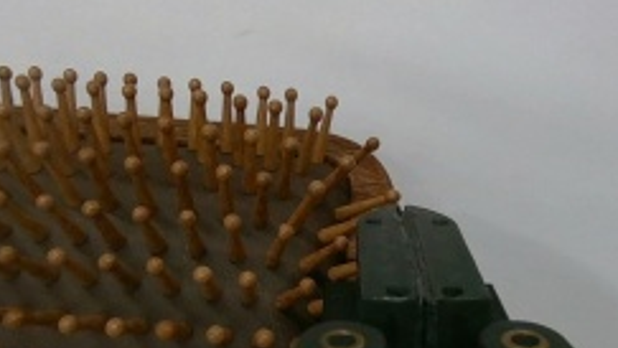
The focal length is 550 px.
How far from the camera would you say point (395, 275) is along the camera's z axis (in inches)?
3.17

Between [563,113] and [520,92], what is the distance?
1.4 cm

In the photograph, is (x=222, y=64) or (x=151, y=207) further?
(x=222, y=64)

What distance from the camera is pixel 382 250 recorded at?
0.292ft

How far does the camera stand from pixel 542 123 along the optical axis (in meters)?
0.16

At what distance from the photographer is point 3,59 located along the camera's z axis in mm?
176

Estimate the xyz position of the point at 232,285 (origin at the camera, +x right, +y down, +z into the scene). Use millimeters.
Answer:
(-14, 21, 106)

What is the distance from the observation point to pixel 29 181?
0.12 m

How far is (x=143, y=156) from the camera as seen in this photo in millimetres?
132

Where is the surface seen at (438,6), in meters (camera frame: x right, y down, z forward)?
(0.044, -0.056, 0.186)

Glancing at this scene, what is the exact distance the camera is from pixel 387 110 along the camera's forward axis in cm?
16.3

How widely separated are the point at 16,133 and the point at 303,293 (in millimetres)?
74

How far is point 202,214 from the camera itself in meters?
0.12

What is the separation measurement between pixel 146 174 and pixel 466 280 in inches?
3.10

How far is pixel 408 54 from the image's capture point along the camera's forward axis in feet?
0.57

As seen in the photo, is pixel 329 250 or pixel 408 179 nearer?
pixel 329 250

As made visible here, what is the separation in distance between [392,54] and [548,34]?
0.05m

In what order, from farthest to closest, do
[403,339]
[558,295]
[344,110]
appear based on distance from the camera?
[344,110] > [558,295] > [403,339]

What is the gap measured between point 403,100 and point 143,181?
82 millimetres

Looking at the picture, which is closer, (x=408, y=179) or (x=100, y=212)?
(x=100, y=212)

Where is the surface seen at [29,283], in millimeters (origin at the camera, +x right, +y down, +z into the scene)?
(-52, 21, 107)

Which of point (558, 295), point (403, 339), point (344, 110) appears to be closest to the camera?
point (403, 339)

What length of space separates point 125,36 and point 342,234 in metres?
0.11
